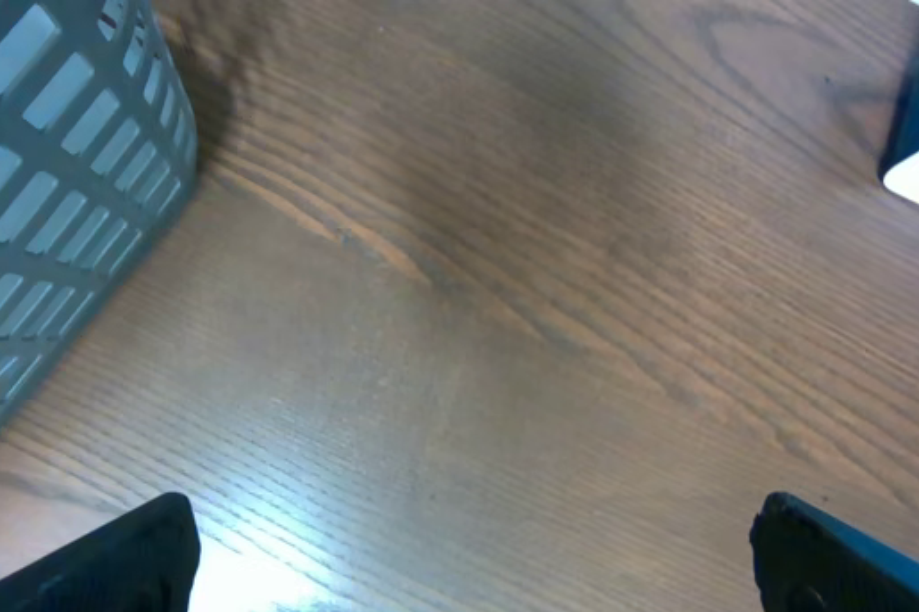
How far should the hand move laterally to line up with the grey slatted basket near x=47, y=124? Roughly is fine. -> Left: 0.13 m
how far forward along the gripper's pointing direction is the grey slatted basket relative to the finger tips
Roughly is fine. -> About 0.11 m
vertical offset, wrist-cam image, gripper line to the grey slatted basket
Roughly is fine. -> Up: 0.05 m
